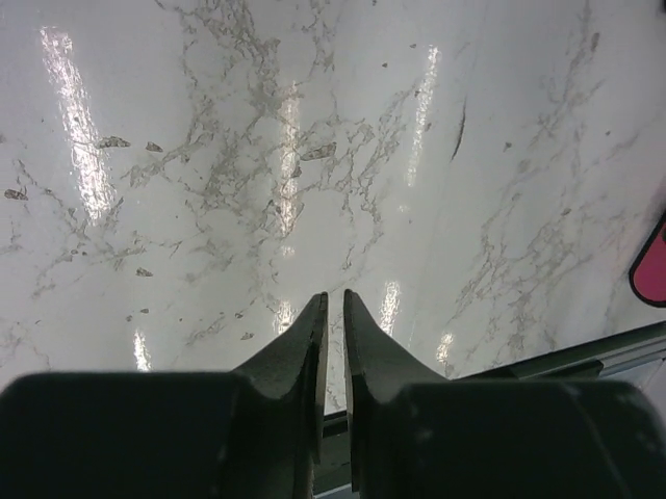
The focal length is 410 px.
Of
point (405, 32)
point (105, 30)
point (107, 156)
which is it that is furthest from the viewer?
point (405, 32)

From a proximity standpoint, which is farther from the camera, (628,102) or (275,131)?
(628,102)

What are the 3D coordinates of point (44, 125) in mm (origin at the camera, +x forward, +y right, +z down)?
(217, -159, -68)

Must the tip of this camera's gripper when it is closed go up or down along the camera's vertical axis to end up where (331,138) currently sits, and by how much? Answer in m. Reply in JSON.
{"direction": "up", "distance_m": 0.096}

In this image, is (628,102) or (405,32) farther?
(628,102)

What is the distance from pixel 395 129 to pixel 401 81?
0.108ft

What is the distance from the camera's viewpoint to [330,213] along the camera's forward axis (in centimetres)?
31.4

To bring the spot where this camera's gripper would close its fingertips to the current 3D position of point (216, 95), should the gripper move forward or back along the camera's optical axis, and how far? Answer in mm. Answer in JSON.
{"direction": "forward", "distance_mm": 92}

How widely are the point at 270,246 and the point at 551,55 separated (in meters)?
0.262

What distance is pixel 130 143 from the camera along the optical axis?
238 mm

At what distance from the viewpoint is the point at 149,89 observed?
0.227m

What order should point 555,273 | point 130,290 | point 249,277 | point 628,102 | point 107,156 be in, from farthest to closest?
point 555,273, point 628,102, point 249,277, point 130,290, point 107,156

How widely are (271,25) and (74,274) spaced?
0.201 metres

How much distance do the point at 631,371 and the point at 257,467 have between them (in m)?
0.862

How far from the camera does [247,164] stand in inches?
10.63

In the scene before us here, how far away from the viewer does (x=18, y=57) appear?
199 mm

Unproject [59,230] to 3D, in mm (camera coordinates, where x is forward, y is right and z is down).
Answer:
(248, -171, -13)

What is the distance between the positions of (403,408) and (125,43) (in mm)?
242

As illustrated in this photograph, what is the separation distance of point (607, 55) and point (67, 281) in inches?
17.50

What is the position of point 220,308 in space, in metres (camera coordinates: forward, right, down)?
(0.322, -0.094, 0.045)

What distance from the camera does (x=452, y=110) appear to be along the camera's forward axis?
30.6 cm

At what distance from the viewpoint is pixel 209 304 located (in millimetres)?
317

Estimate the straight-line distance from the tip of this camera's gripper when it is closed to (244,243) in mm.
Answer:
167

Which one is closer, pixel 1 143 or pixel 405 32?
pixel 1 143

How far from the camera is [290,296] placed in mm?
343

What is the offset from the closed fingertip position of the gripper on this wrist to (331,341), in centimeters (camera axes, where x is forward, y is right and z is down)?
(24.0, -0.6, 6.7)

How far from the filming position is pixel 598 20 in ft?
1.023
